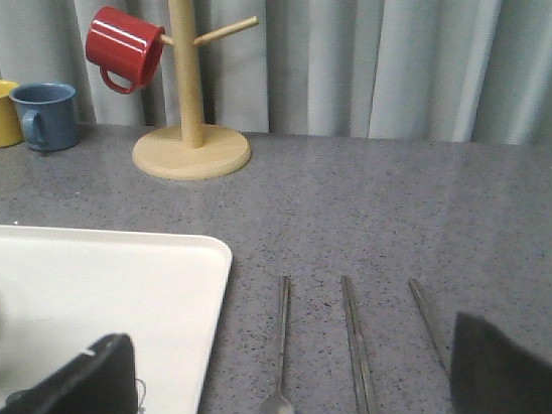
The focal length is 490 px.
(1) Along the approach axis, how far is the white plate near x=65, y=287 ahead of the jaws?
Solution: 28.0 cm.
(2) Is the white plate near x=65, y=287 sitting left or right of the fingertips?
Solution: Left.
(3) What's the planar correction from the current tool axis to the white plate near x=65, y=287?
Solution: Left by 19.3 cm; down by 12.3 cm.
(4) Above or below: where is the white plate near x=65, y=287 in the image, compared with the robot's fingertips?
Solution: Above.
